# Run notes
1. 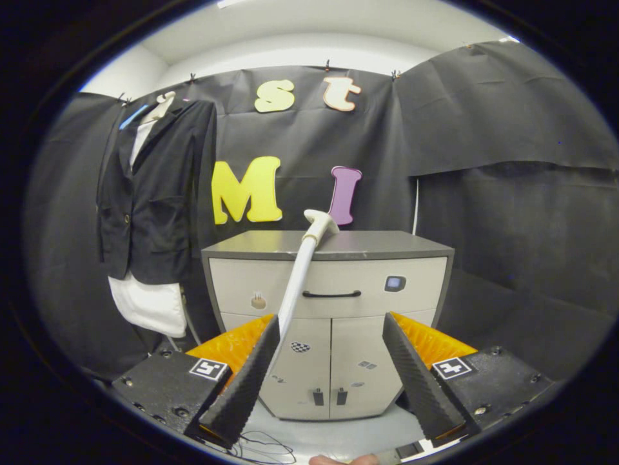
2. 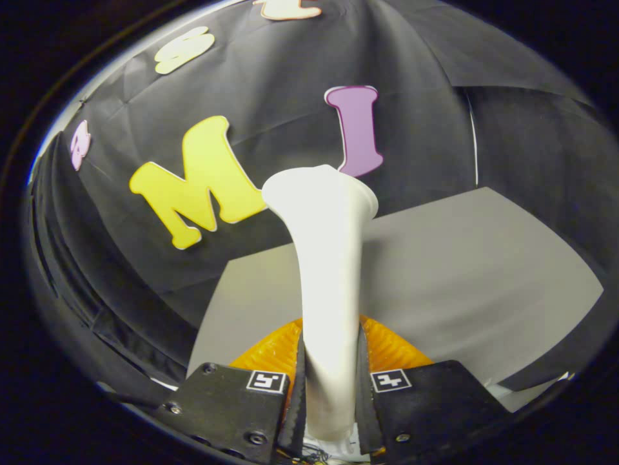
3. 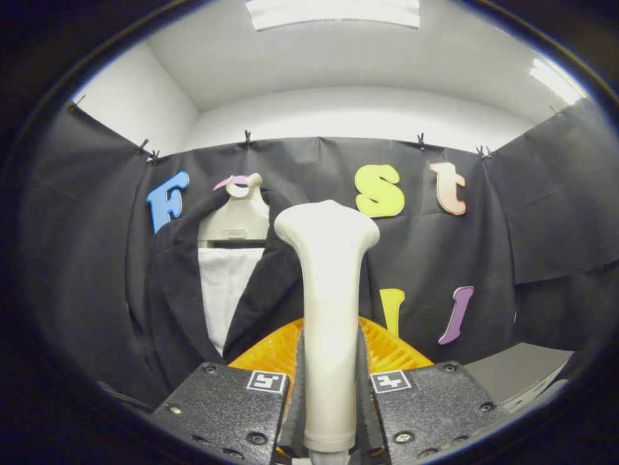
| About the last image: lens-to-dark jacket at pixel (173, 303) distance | 23.8 centimetres. |
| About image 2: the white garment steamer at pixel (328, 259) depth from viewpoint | 13.4 centimetres. |
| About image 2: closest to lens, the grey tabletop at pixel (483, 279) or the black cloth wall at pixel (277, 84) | The grey tabletop. |
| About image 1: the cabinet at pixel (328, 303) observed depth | 39.1 centimetres. |
